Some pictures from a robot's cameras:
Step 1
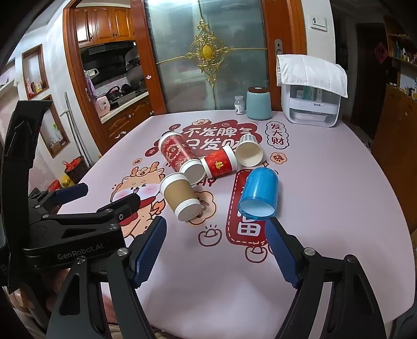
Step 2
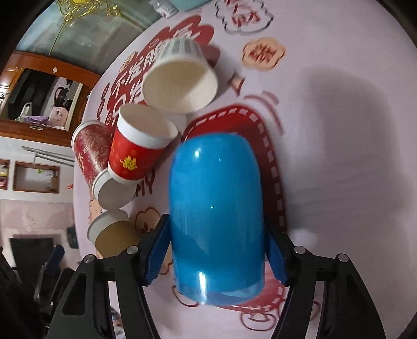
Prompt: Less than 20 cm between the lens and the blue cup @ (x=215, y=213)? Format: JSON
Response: {"value": true}

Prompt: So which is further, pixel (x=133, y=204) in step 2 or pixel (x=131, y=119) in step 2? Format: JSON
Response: {"value": "pixel (x=133, y=204) in step 2"}

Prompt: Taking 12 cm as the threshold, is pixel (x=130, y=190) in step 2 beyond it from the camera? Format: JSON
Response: {"value": true}

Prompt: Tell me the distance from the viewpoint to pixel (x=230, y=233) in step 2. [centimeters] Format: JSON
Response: {"value_cm": 8.2}

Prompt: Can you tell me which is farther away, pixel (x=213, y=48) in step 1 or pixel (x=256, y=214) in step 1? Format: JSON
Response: {"value": "pixel (x=213, y=48) in step 1"}

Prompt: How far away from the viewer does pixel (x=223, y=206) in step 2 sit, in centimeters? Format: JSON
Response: {"value_cm": 8.4}

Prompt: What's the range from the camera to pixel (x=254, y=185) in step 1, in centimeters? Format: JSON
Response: {"value_cm": 30.1}

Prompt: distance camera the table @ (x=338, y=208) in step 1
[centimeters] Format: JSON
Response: {"value_cm": 28.2}

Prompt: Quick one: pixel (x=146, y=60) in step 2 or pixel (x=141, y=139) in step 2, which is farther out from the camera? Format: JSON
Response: {"value": "pixel (x=146, y=60) in step 2"}

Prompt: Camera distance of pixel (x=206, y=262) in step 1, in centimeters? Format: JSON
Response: {"value_cm": 25.2}

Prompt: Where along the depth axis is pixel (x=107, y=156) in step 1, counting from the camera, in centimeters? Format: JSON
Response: {"value_cm": 60.8}

